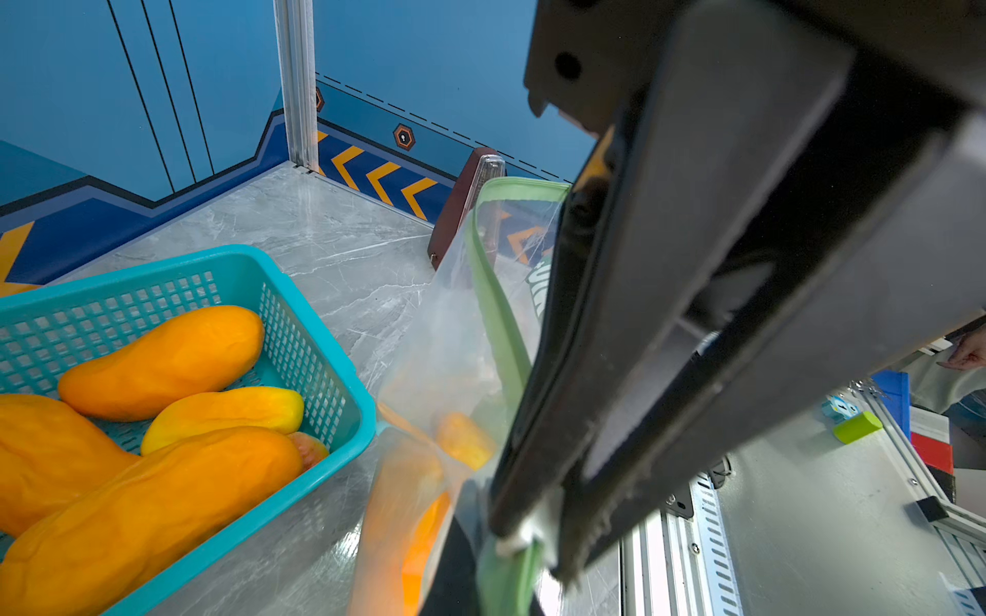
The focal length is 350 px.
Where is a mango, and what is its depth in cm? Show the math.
Pixel: (190, 358)
Edges: (150, 331), (177, 400)
Apparent span = sqrt((177 - 150)**2 + (400 - 331)**2) = 74 px
Real span ~ 6.6 cm
Distance = focal length * real span / apparent span = 350 * 6.6 / 74 = 31.2 cm
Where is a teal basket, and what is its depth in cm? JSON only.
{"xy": [97, 315], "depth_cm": 30.8}
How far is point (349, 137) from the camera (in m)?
0.71
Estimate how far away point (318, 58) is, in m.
0.64
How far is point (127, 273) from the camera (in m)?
0.31
